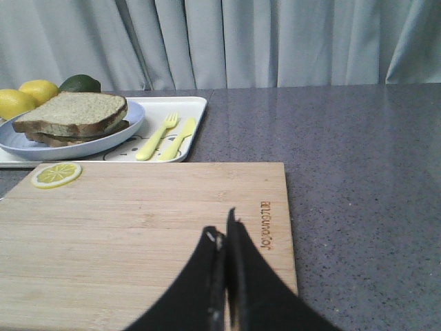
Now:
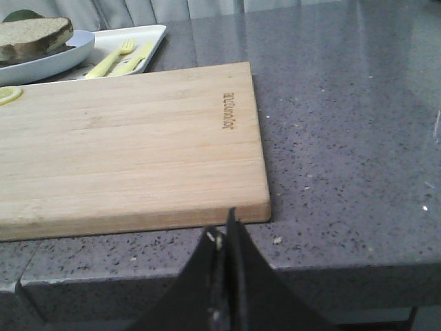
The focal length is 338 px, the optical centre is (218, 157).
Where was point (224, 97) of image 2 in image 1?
[262, 206]
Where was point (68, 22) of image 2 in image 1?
[124, 102]
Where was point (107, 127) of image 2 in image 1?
[159, 228]
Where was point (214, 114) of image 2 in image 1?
[253, 227]
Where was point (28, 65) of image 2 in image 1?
[88, 144]
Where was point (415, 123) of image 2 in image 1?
[432, 259]
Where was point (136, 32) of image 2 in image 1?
[178, 102]
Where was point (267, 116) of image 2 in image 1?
[299, 229]
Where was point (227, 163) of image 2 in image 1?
hidden
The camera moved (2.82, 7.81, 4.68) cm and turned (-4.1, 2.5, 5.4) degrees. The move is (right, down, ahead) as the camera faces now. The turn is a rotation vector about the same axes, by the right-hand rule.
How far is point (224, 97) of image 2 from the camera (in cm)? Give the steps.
Same point in image 1: (262, 206)
Lens distortion: small
Corrected for the turn = (262, 206) rotated by (4.1, -2.5, -5.4) degrees = (250, 178)
Disparity in y = 178 - 97 = 81 px
Pixels from centre = 178 - 157 = 21 px
Depth = (focal length · move down - pixels from centre · move ahead) / disparity = (338 · 7.81 - 21 · 4.68) / 81 = (2639.78 - 98.28) / 81 = 2541.5 / 81 = 31.4 cm
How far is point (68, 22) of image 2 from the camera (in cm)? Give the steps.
Same point in image 1: (124, 102)
Lens distortion: small
Corrected for the turn = (124, 102) rotated by (4.1, -2.5, -5.4) degrees = (100, 86)
Disparity in y = 86 - 22 = 64 px
Pixels from centre = 86 - 157 = -71 px
Depth = (focal length · move down - pixels from centre · move ahead) / disparity = (338 · 7.81 - (-71) · 4.68) / 64 = (2639.78 - (-332.28)) / 64 = 2972.06 / 64 = 46.4 cm
